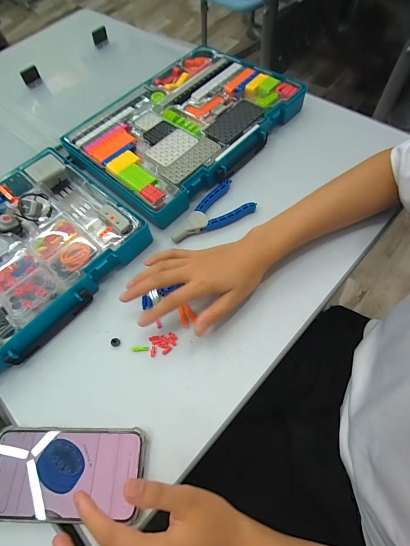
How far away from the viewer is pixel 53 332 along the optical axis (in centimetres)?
37.0

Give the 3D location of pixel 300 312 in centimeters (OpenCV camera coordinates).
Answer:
(11.8, 4.9, 35.7)

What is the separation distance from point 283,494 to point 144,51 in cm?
89.4

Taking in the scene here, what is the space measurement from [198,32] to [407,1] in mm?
1354

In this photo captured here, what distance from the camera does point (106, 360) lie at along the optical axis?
14.00 inches

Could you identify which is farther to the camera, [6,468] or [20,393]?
[20,393]

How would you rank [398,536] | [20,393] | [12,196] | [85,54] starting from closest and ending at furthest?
1. [398,536]
2. [20,393]
3. [12,196]
4. [85,54]

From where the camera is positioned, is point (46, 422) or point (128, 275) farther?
point (128, 275)

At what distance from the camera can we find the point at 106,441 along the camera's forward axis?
1.004ft

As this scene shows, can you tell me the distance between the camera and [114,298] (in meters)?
0.39

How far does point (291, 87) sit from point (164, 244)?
0.36m

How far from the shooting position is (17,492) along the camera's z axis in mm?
291

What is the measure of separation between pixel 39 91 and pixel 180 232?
1.743 feet

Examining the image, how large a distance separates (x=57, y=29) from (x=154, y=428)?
0.79 meters

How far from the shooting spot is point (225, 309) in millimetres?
333

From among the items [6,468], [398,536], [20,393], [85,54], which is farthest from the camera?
[85,54]

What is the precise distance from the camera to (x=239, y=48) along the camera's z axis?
1720mm

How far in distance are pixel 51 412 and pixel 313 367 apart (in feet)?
1.27

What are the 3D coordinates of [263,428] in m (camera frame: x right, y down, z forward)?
(0.090, 0.238, 0.441)

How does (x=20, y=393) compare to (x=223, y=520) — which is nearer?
(x=223, y=520)

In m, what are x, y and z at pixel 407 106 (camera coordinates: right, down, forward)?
(0.854, -0.703, 1.218)

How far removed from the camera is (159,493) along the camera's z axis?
0.25 metres

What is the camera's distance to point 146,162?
1.484 ft
